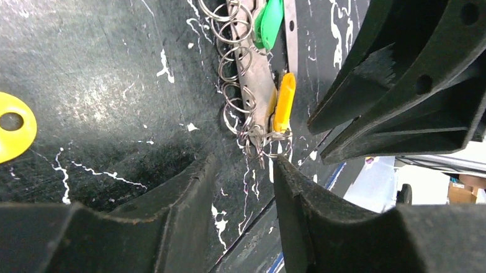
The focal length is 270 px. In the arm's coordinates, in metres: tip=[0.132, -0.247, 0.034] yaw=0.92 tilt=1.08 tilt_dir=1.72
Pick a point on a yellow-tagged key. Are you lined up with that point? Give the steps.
Yellow-tagged key: pixel (11, 139)
Going straight down, the gripper lands at: (213, 151)
Gap right in the image ≈ -0.092 m
Gap up in the image ≈ 0.025 m
Image right, in the arm's axes = (cos(yaw), sin(yaw)) = (cos(0.92), sin(0.92)) = (0.606, 0.796)
Image up, in the arm's axes = (-sin(yaw), cos(yaw)) = (-0.796, 0.606)
Move = gap right * image right + gap up * image up = -0.092 * (0.606, 0.796) + 0.025 * (-0.796, 0.606) = (-0.076, -0.058) m
Target = tip + move = (0.132, -0.247) + (-0.076, -0.058) = (0.056, -0.305) m
Distance to move = sqrt((-0.076)^2 + (-0.058)^2) = 0.096 m
Lined up (within 0.02 m)? 0.096 >= 0.02, so no
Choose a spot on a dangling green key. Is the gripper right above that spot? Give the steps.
Dangling green key: pixel (267, 23)
Going straight down, the gripper lands at: (213, 151)
Gap right in the image ≈ 0.040 m
Gap up in the image ≈ 0.078 m
Image right, in the arm's axes = (cos(yaw), sin(yaw)) = (cos(0.92), sin(0.92)) = (0.606, 0.796)
Image up, in the arm's axes = (-sin(yaw), cos(yaw)) = (-0.796, 0.606)
Move = gap right * image right + gap up * image up = 0.040 * (0.606, 0.796) + 0.078 * (-0.796, 0.606) = (-0.038, 0.079) m
Target = tip + move = (0.132, -0.247) + (-0.038, 0.079) = (0.094, -0.168) m
Distance to move = sqrt((-0.038)^2 + 0.079^2) = 0.088 m
Lined up (within 0.02 m)? 0.088 >= 0.02, so no
